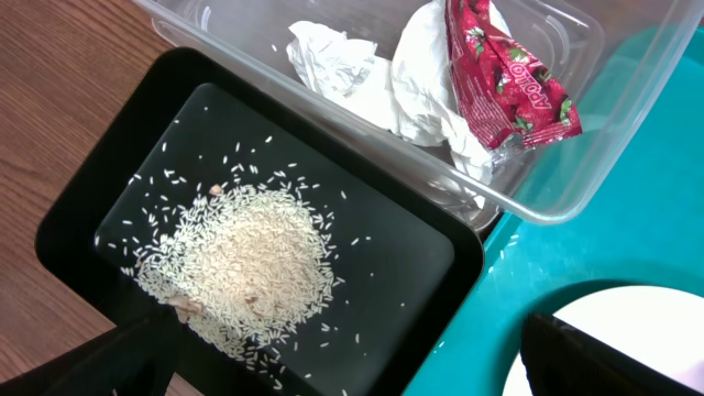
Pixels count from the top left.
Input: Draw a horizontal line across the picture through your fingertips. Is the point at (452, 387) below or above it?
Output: Below
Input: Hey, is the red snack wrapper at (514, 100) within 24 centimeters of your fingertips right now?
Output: Yes
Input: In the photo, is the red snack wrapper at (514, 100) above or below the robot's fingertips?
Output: Above
